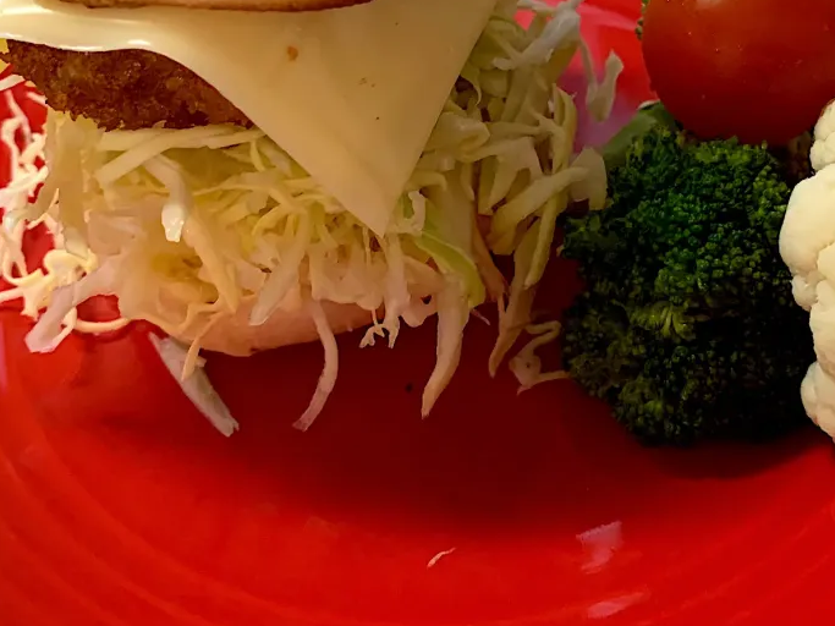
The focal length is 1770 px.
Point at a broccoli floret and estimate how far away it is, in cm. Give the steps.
Position in the image: (687, 290)
Edge pixels: (658, 106), (704, 437)
Span in the image = sqrt((704 - 658)^2 + (437 - 106)^2) = 334 px
Real span ≈ 5.0 cm
Distance = focal length * real span / span in the image = 1770 * 5.0 / 334 = 26.5 cm
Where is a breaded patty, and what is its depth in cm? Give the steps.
Position in the image: (121, 88)
Edge pixels: (1, 59), (251, 122)
Span in the image = sqrt((251 - 1)^2 + (122 - 59)^2) = 258 px
Real span ≈ 4.0 cm
Distance = focal length * real span / span in the image = 1770 * 4.0 / 258 = 27.4 cm
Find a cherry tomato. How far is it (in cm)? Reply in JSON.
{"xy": [746, 40], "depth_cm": 28.2}
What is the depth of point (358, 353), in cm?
28.7
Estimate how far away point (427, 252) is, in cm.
27.8
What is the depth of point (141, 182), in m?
0.279
